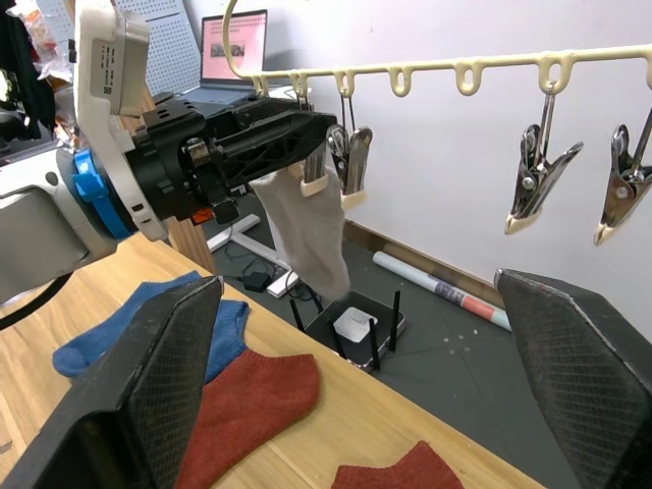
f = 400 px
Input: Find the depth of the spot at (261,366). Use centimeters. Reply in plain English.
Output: From the lens, the spot at (261,366) is about 39.6 centimeters away.
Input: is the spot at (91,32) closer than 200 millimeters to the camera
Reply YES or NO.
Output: YES
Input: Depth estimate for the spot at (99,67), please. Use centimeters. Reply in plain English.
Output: The z-distance from the camera to the spot at (99,67) is 16.6 centimeters.
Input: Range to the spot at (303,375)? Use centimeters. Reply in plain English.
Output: Along the camera's viewing axis, the spot at (303,375) is 38.5 centimeters out.
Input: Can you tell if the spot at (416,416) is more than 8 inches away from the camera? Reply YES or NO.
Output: YES
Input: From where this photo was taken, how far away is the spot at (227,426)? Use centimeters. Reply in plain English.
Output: The range from the camera to the spot at (227,426) is 35.1 centimeters.
